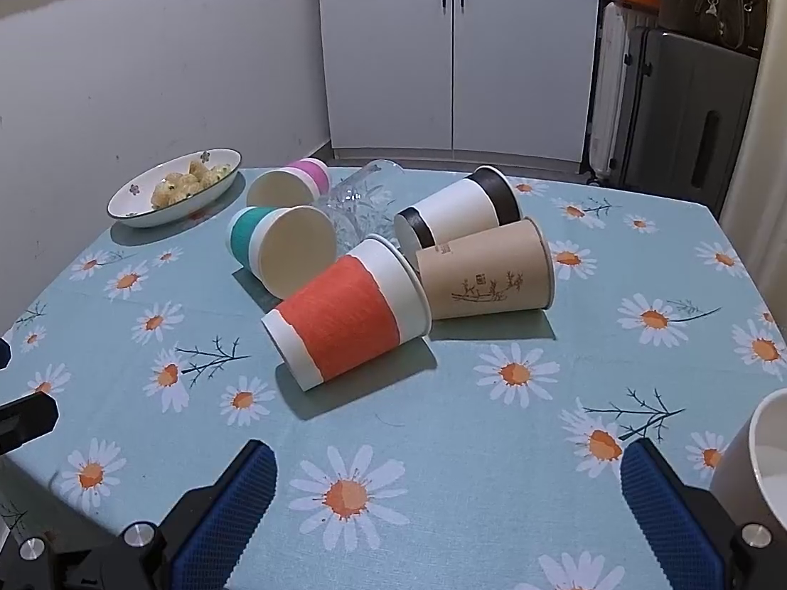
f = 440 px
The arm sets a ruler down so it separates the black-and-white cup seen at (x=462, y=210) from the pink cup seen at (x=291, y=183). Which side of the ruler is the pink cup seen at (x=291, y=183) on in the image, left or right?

left

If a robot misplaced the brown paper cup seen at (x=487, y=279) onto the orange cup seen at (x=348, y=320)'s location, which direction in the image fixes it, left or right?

right

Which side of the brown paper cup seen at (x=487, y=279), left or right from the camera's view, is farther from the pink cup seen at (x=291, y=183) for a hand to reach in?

right

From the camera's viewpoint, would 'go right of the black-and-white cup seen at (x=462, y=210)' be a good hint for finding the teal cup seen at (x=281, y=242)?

no

